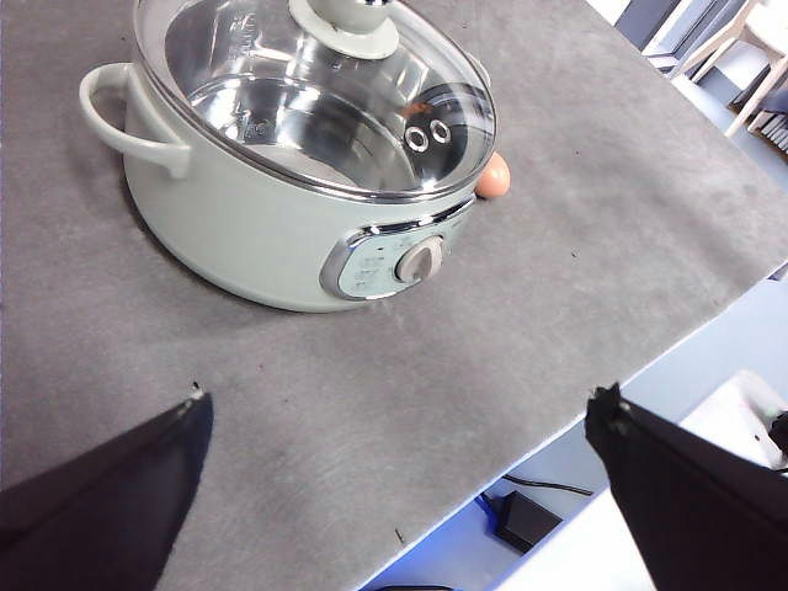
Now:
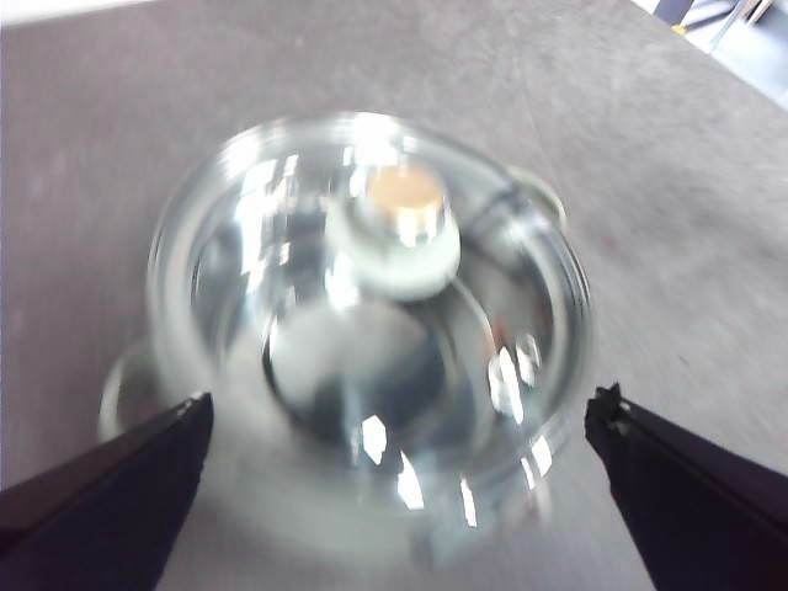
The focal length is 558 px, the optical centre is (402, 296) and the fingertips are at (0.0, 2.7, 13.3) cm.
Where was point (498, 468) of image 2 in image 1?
[401, 191]
